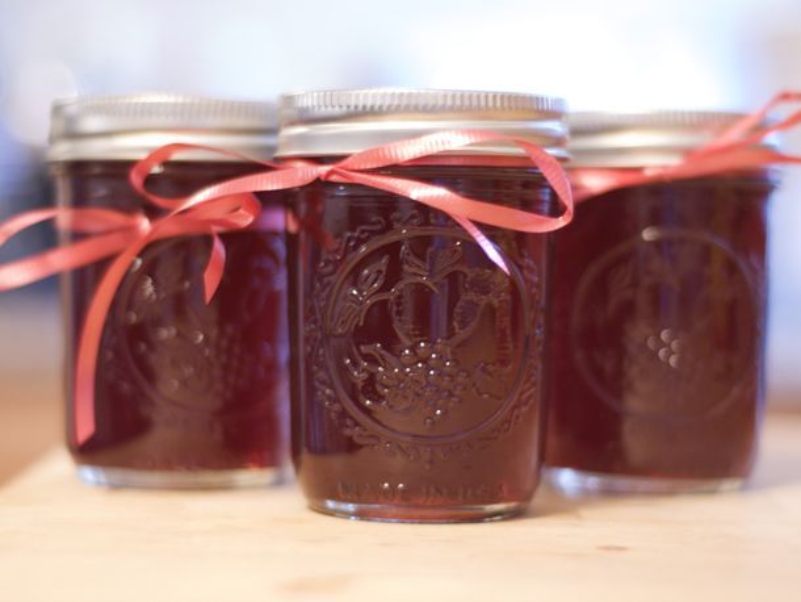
what is distance between the jar lid near (415, 120) and the mason jar near (419, 310)
Answer:
Roughly 4.5 centimeters in a straight line.
I want to know how far the mason jar near (419, 310) is from the camera.
Answer:
Approximately 47.7 centimeters.
Depth to the jar base near (419, 513), please.
Answer:
It's about 48.5 centimeters away.
How far away does the jar lid near (415, 120) sit from the point where this was shot?
Answer:
Around 47.7 centimeters.
Compute the depth of the point at (155, 247) in camera coordinates.
Answer:
Depth: 51.9 centimeters.
Along the viewing direction, how far away is the point at (725, 308)?
Answer:
52.7 centimeters from the camera.
Tell me the distance between the jar base near (419, 513) and the point at (725, 308).
Answer:
~10.3 centimeters
Give me the range from the camera to the point at (222, 112).
Answer:
It's roughly 51.9 centimeters from the lens.
